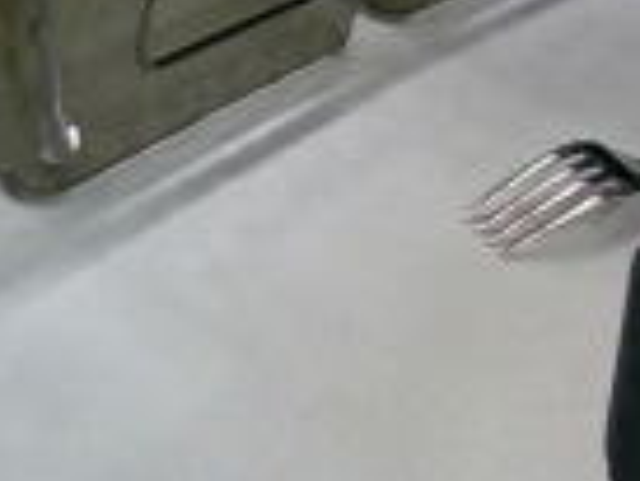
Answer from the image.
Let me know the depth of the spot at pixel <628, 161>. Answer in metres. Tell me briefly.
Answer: From the viewpoint of this photo, the spot at pixel <628, 161> is 0.329 metres away.
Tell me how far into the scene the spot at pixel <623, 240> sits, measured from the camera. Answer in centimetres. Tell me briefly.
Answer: From the viewpoint of this photo, the spot at pixel <623, 240> is 31.8 centimetres away.
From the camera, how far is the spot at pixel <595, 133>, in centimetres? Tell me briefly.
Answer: The spot at pixel <595, 133> has a depth from the camera of 36.1 centimetres.
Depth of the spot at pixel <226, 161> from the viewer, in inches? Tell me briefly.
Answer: Relative to the camera, the spot at pixel <226, 161> sits at a depth of 11.8 inches.
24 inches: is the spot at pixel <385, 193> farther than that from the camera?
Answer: no
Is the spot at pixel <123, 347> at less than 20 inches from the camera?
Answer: yes
